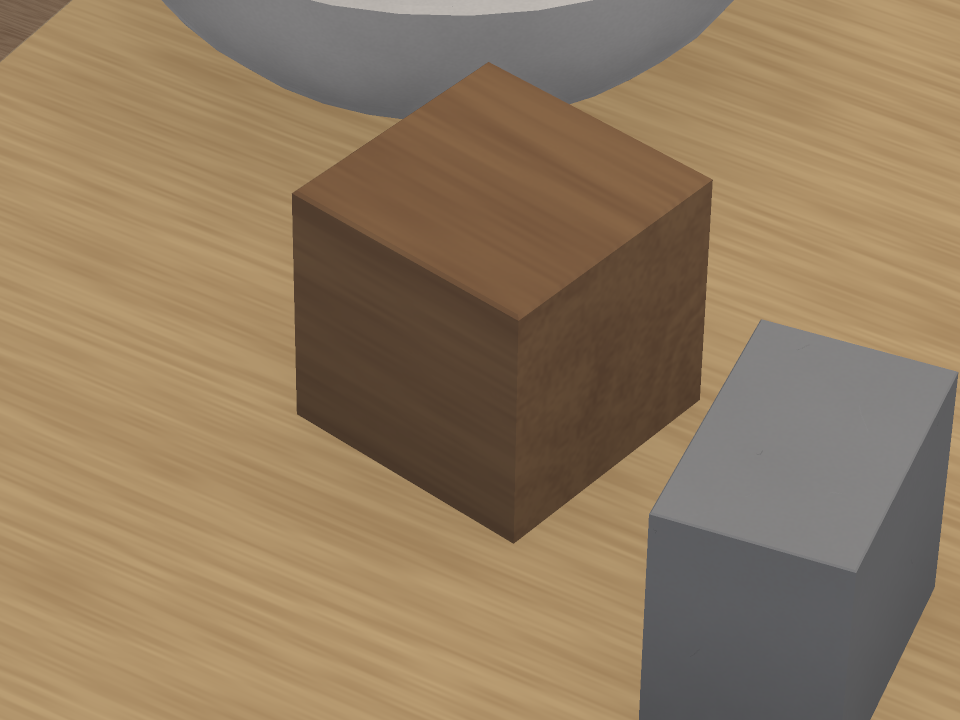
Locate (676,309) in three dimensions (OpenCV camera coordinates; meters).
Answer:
(0.037, -0.009, 0.782)

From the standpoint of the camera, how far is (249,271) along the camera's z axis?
834 millimetres

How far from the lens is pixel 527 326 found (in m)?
0.742

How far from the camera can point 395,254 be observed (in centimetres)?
75.4

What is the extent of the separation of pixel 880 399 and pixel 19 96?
23.3cm

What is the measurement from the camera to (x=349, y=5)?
2.654 feet

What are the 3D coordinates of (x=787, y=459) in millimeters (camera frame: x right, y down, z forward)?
(52, 17, 714)

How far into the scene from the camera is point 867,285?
0.833 metres

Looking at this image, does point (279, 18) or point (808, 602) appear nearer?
point (808, 602)

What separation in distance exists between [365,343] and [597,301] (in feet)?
0.151

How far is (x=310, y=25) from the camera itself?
32.12 inches

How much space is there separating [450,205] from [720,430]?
75 millimetres

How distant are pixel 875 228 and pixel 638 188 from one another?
0.095 m

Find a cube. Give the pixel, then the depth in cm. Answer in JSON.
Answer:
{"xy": [500, 298], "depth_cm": 74.2}

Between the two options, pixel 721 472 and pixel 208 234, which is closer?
pixel 721 472

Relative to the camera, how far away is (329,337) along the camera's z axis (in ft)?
2.561

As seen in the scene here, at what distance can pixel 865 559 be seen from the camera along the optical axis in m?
0.698

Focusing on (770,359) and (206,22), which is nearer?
(770,359)
